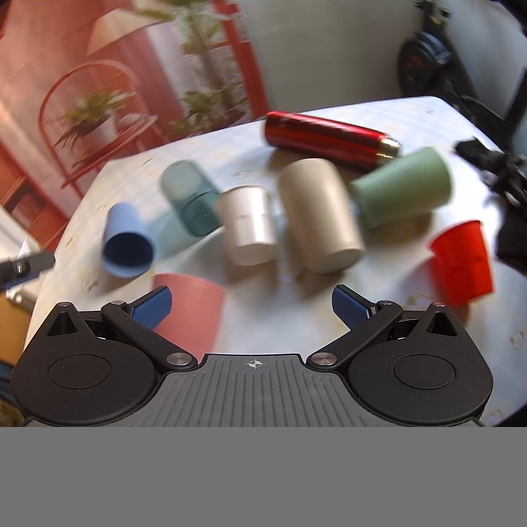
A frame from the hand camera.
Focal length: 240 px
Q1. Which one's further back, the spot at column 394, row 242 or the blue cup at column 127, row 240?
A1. the blue cup at column 127, row 240

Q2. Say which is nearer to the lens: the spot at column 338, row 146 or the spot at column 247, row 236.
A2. the spot at column 247, row 236

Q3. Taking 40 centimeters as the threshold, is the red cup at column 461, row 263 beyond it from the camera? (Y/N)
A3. N

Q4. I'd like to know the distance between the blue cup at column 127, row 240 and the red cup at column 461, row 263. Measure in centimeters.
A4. 41.3 centimeters

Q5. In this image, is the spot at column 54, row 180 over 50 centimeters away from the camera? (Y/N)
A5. Y

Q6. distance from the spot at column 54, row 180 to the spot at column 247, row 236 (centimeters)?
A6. 95.1 centimeters

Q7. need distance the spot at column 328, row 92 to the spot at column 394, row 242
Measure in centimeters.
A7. 137.8 centimeters

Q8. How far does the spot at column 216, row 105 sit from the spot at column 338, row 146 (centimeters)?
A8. 83.6 centimeters

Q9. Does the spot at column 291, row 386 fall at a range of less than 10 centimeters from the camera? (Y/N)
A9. Y

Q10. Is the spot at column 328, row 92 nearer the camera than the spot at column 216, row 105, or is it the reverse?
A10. the spot at column 216, row 105

